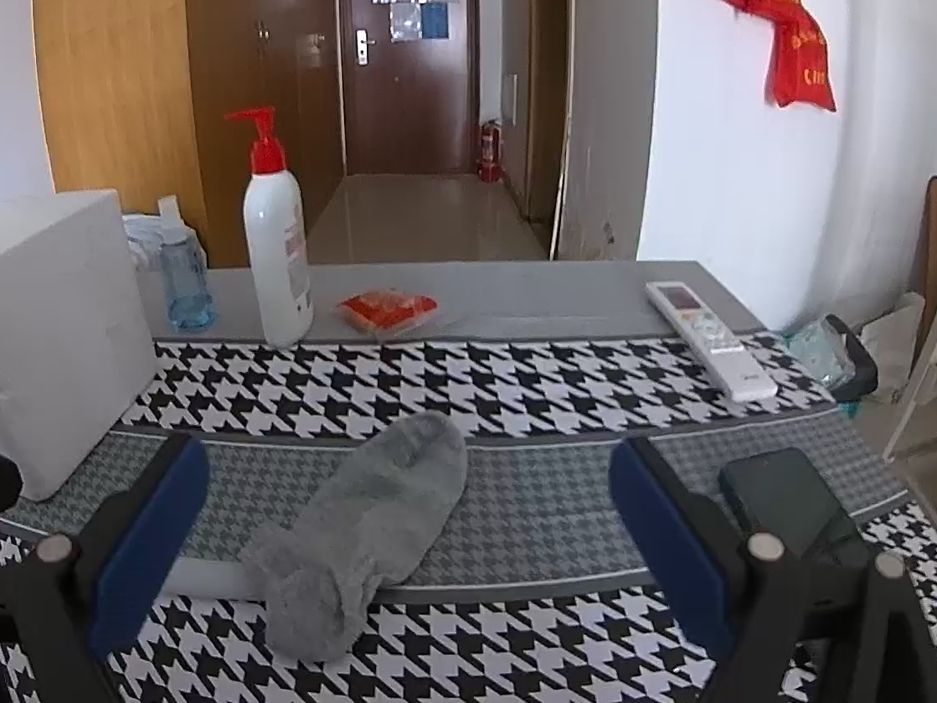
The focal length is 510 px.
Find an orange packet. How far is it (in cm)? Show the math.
Location: (388, 309)
Endpoints: (341, 316), (436, 311)
Size in pixels = √((436 − 341)² + (316 − 311)²) = 95 px
Actual size ≈ 8.6 cm
Depth = focal length × actual size / size in pixels = 510 × 8.6 / 95 = 46.2 cm
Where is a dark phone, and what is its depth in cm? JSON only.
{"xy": [785, 509], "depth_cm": 22.7}
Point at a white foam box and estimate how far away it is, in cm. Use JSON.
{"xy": [23, 345], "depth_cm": 24.6}
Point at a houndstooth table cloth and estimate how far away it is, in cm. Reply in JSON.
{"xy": [491, 672], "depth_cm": 18.4}
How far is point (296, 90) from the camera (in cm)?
244.5
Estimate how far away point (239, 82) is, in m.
1.654
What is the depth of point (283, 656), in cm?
19.2
